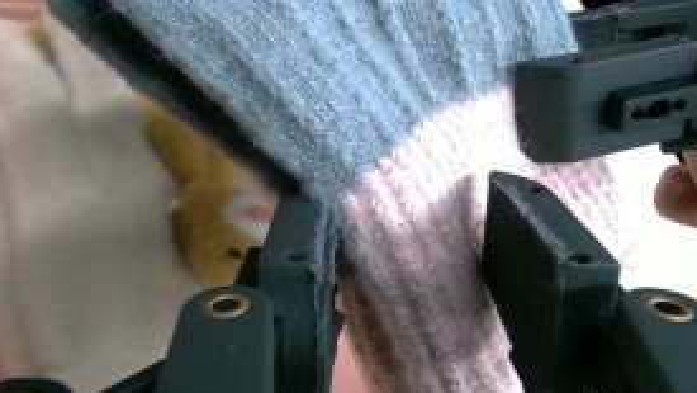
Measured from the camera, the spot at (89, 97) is 0.192 m away.
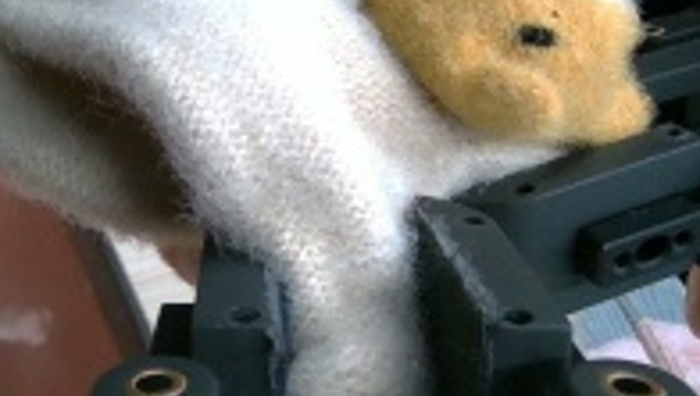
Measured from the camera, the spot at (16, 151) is 0.095 m away.
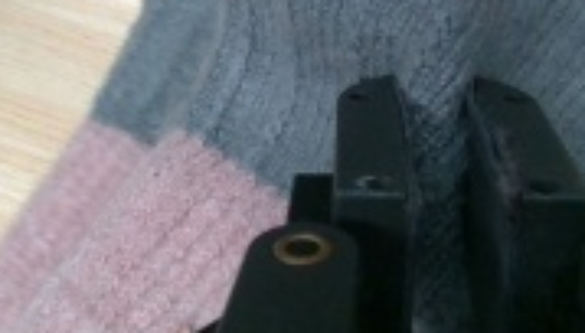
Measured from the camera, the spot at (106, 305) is 0.108 m away.
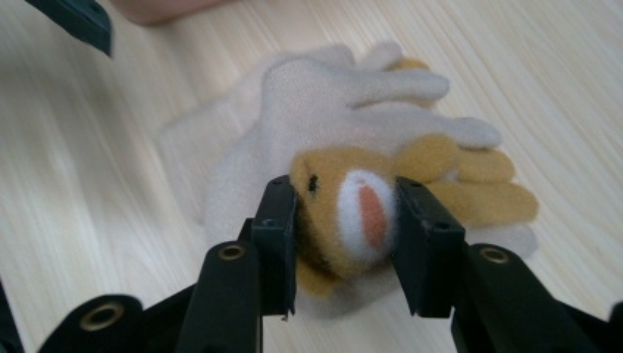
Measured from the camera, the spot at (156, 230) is 0.204 m away.
